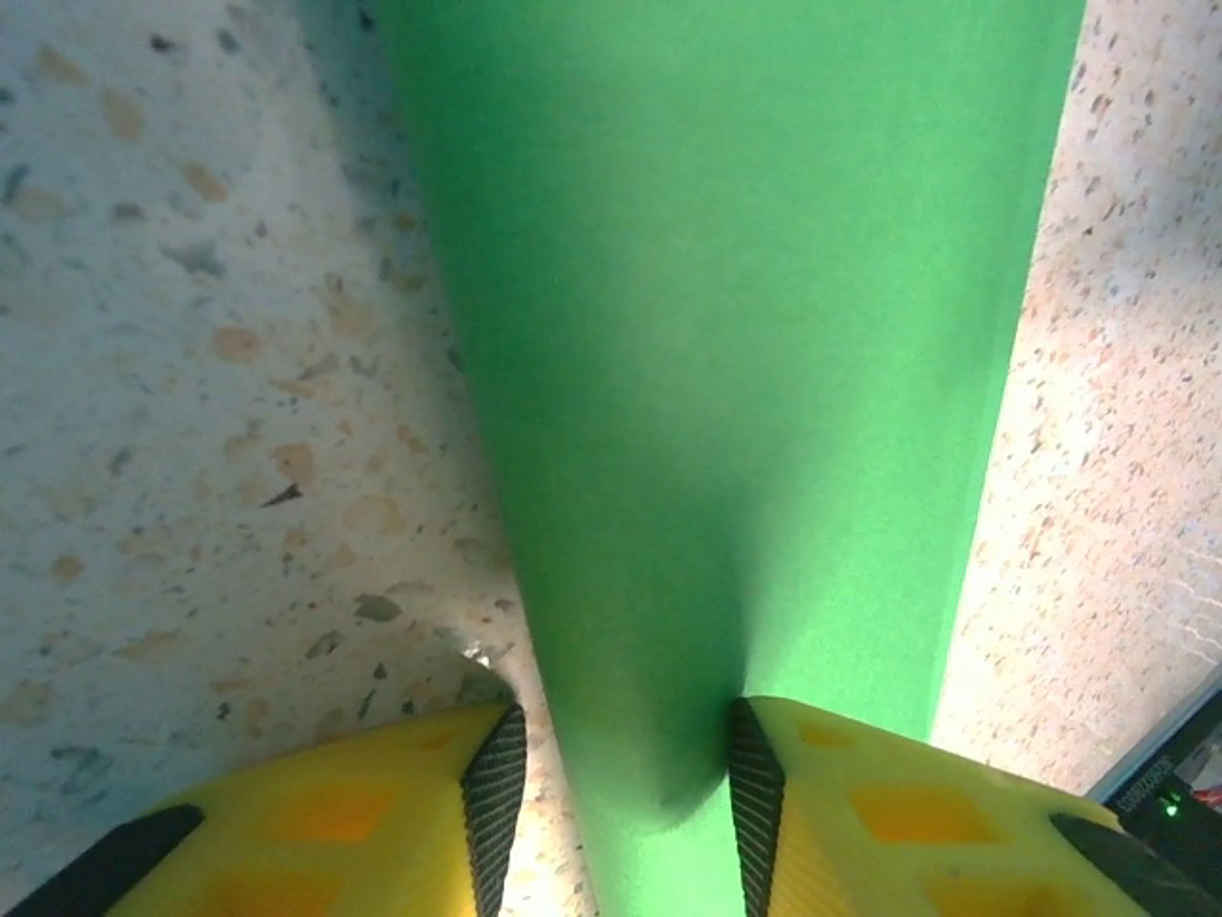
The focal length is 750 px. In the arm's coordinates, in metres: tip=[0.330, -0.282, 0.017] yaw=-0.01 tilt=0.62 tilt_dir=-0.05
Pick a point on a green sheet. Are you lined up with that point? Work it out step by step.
Green sheet: pixel (736, 228)
Where the gripper would land if lowered vertically: (615, 724)
Error right in the image ≈ 0.013 m
Error up in the image ≈ 0.060 m
Image right, in the arm's axes = (cos(yaw), sin(yaw)) = (cos(-0.01), sin(-0.01)) = (1.000, -0.010)
Image up, in the arm's axes = (-sin(yaw), cos(yaw)) = (0.010, 1.000)
Move = error right * image right + error up * image up = 0.013 * (1.000, -0.010) + 0.060 * (0.010, 1.000) = (0.014, 0.060) m
Goal = tip + move = (0.330, -0.282) + (0.014, 0.060) = (0.344, -0.222) m
Length of the move = sqrt(0.014^2 + 0.060^2) = 0.062 m
Lined up (within 0.02 m)? 0.062 >= 0.02, so no
